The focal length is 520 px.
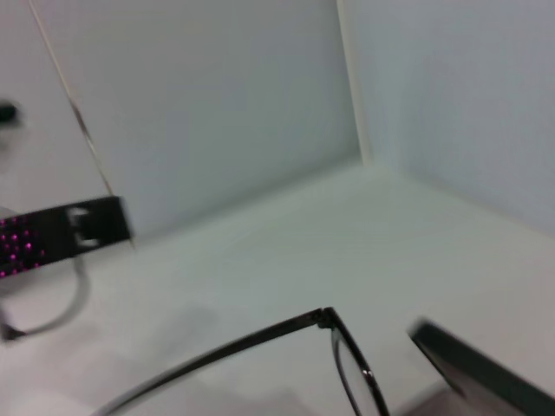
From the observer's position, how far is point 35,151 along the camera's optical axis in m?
0.718

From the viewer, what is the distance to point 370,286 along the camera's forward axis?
62.8 centimetres

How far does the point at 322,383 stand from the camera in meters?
0.510

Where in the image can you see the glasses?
[334,325]

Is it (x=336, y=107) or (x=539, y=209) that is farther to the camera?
(x=336, y=107)

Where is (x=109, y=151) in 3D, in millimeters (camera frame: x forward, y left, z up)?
(760, 250, 84)

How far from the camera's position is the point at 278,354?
1.806 feet

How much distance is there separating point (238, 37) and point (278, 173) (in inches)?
9.01

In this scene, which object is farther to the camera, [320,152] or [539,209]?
[320,152]

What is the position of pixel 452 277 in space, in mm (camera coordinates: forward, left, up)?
(611, -195, -79)

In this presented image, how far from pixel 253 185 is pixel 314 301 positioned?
0.297 meters

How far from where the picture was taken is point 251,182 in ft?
2.831

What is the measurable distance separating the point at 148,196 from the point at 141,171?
4.3 centimetres

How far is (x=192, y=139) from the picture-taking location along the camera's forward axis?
0.804 metres

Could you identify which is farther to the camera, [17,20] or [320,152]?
[320,152]

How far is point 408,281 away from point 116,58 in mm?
472

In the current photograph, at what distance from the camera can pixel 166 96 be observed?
76.0cm

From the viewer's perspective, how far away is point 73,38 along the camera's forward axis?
67.3cm
